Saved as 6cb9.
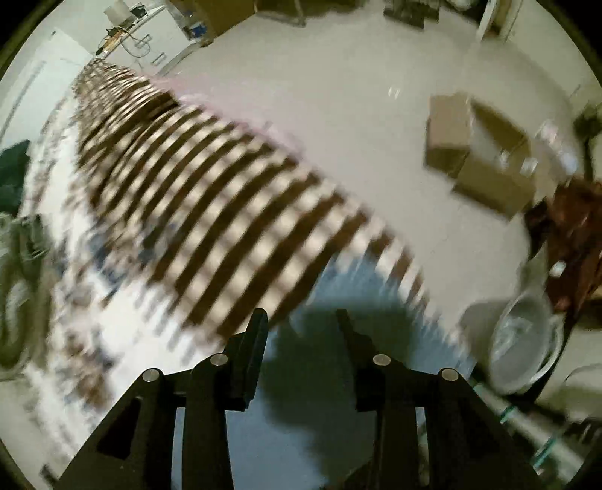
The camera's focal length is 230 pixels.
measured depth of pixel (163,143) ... 279mm
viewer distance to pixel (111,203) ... 262mm
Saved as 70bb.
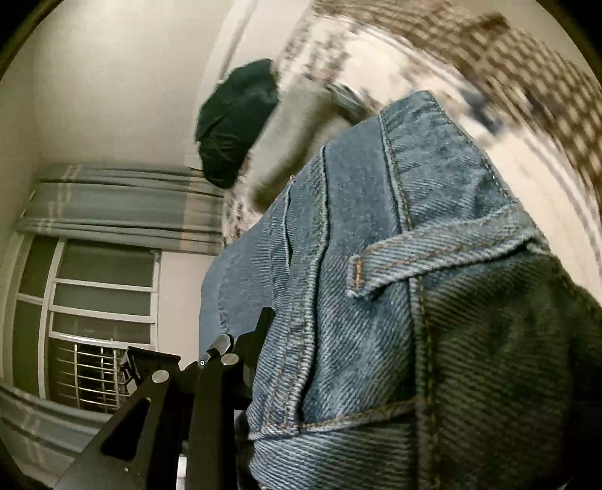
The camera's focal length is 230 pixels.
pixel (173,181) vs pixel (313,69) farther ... pixel (173,181)
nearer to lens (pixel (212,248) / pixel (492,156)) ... pixel (492,156)
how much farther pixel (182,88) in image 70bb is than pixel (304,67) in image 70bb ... 789mm
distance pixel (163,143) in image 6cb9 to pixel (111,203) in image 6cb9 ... 124mm
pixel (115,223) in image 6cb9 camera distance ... 266mm
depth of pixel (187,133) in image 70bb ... 2193mm
